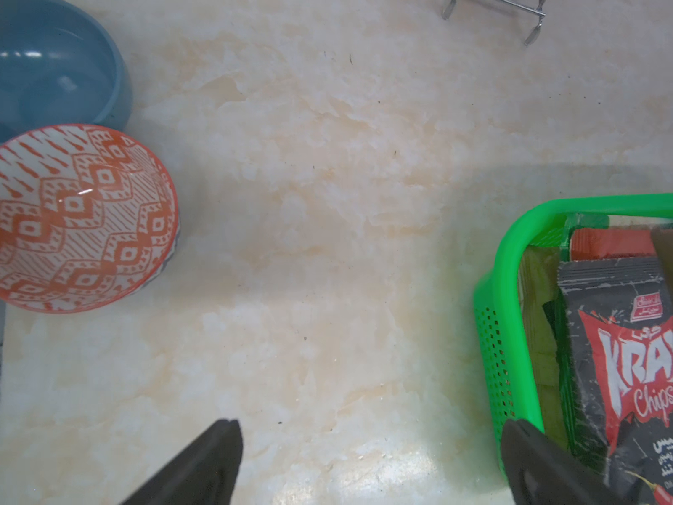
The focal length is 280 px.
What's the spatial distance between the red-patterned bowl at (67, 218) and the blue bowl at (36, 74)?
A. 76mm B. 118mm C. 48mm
B
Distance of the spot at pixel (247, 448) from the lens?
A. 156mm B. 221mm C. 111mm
B
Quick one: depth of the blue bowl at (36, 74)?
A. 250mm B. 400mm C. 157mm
A
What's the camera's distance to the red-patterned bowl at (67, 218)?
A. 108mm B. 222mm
B
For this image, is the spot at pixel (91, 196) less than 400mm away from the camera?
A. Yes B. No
A
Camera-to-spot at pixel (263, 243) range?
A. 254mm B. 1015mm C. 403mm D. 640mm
A
